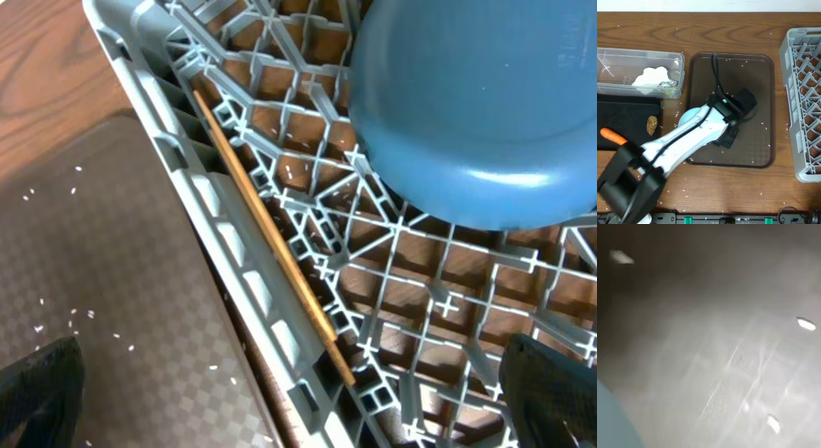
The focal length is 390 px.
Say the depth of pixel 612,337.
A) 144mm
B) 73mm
A
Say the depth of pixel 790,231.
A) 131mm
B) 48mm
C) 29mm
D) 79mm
A
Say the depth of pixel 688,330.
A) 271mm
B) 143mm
B
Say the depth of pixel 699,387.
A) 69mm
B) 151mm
B
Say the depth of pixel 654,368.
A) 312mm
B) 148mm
B
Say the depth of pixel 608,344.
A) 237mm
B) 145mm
B
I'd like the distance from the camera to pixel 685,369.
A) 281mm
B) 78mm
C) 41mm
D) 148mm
D
